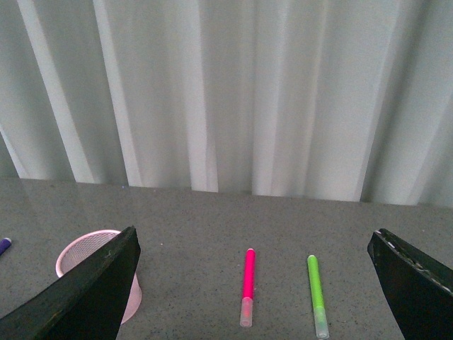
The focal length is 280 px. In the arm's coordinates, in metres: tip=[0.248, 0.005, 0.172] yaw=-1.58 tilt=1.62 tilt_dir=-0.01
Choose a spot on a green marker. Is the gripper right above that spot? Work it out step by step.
Green marker: at (313, 270)
Going straight down, the gripper lands: below the image
Error right in the image: about 0.117 m
Error up in the image: about 0.238 m
Image right, in the arm's axes = (cos(yaw), sin(yaw)) = (cos(-1.58), sin(-1.58)) = (-0.009, -1.000)
Image up, in the arm's axes = (-sin(yaw), cos(yaw)) = (1.000, -0.009)
Move = error right * image right + error up * image up = 0.117 * (-0.009, -1.000) + 0.238 * (1.000, -0.009) = (0.237, -0.119) m
Goal = tip + move = (0.248, 0.005) + (0.237, -0.119) = (0.485, -0.114) m
Distance to move = sqrt(0.237^2 + (-0.119)^2) = 0.265 m
Lined up (within 0.02 m)? 0.265 >= 0.02, so no
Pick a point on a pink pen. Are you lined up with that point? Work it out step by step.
Pink pen: at (249, 270)
Going straight down, the gripper lands: below the image
Error right in the image: about 0.017 m
Error up in the image: about 0.239 m
Image right, in the arm's axes = (cos(yaw), sin(yaw)) = (cos(-1.58), sin(-1.58)) = (-0.009, -1.000)
Image up, in the arm's axes = (-sin(yaw), cos(yaw)) = (1.000, -0.009)
Move = error right * image right + error up * image up = 0.017 * (-0.009, -1.000) + 0.239 * (1.000, -0.009) = (0.239, -0.019) m
Goal = tip + move = (0.248, 0.005) + (0.239, -0.019) = (0.487, -0.014) m
Distance to move = sqrt(0.239^2 + (-0.019)^2) = 0.240 m
Lined up (within 0.02 m)? 0.240 >= 0.02, so no
